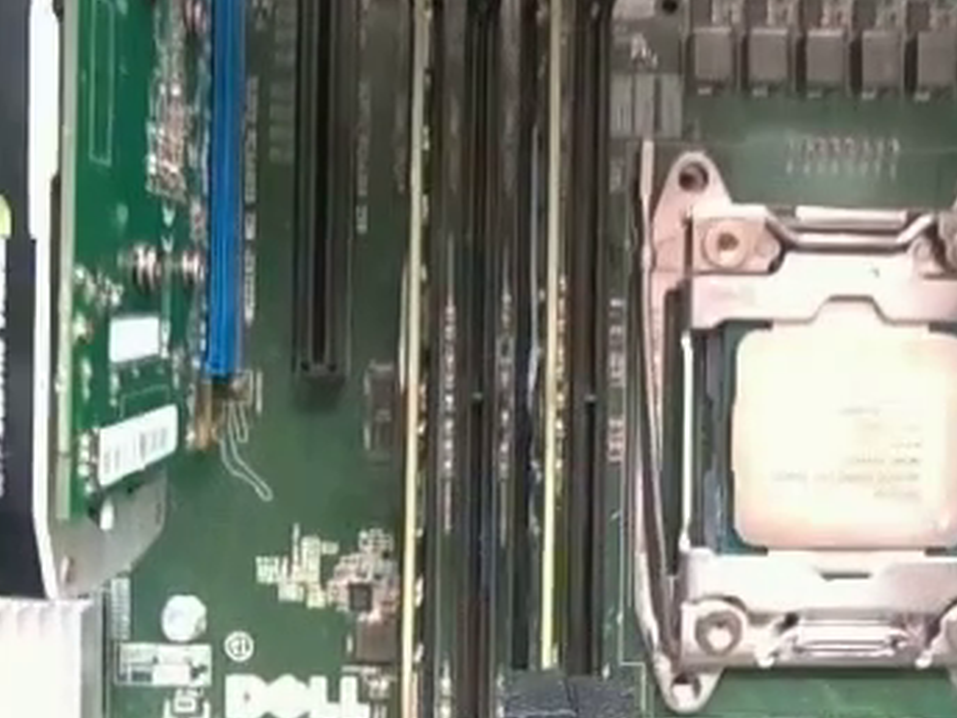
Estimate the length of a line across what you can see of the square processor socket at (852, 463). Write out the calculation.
Physical size ≈ 4.3 cm
Endpoints: (852, 313), (852, 549)
Size in pixels = 549 − 313 = 236 px
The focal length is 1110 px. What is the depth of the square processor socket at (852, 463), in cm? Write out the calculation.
Distance from the camera = focal length × physical size / size in pixels = 1110 × 4.3 / 236 = 20.2 cm
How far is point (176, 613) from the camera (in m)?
0.203
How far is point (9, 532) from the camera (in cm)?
13.6
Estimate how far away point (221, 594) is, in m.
0.204
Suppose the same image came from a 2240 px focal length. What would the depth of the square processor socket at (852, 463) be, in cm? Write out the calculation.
Distance from the camera = focal length × physical size / size in pixels = 2240 × 4.3 / 236 = 40.8 cm
